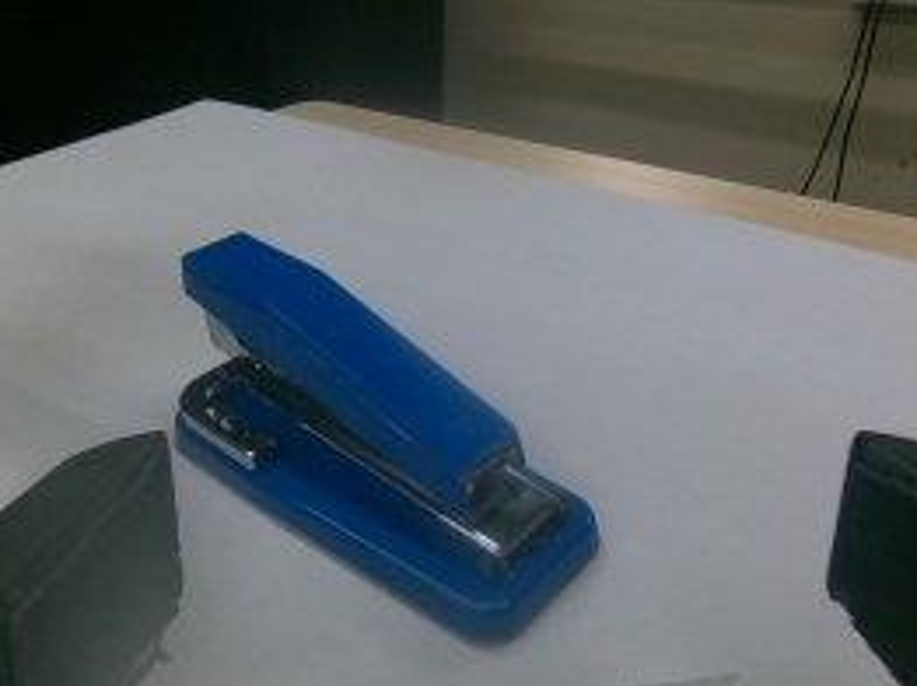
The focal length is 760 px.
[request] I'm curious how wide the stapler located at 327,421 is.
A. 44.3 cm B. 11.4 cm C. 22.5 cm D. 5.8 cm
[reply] D
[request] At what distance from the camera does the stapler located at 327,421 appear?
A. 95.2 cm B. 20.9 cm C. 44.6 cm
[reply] B
